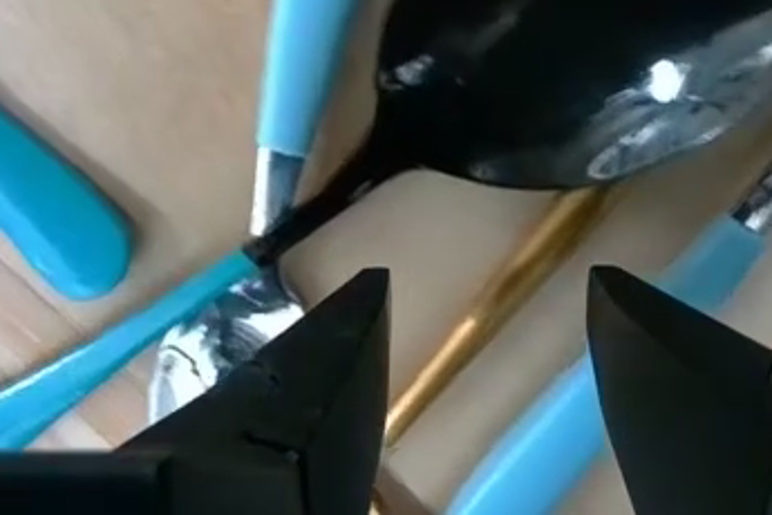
If I push the gold handle at (526, 272) from its right side, will it move toward the centre or away from the centre of the photo? Answer: toward the centre
Would a leftward swipe starting at the light-blue handle at (712, 265), as seen by the camera, head toward the gold handle at (526, 272)? Answer: yes
From the camera's view, is it untrue that the teal handle at (130, 325) is not to the right of the light-blue handle at (712, 265)? Answer: no
